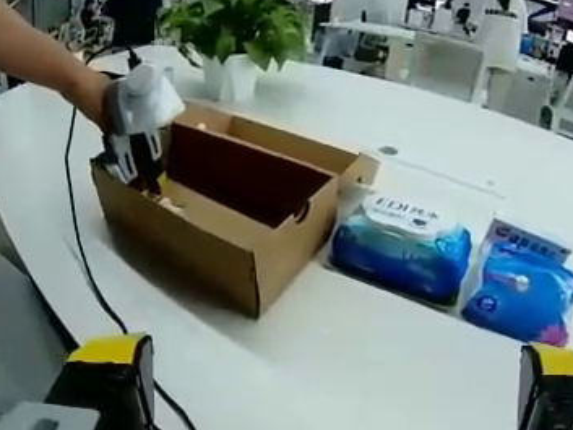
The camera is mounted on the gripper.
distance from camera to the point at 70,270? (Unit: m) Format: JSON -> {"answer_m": 0.360}
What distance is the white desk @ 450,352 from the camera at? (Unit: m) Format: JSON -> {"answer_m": 0.287}
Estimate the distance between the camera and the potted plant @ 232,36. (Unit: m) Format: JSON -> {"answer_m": 0.695}
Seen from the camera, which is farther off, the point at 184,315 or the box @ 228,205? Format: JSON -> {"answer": "box @ 228,205"}
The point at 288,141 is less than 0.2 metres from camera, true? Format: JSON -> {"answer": false}
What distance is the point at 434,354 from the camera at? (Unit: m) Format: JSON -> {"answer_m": 0.287}
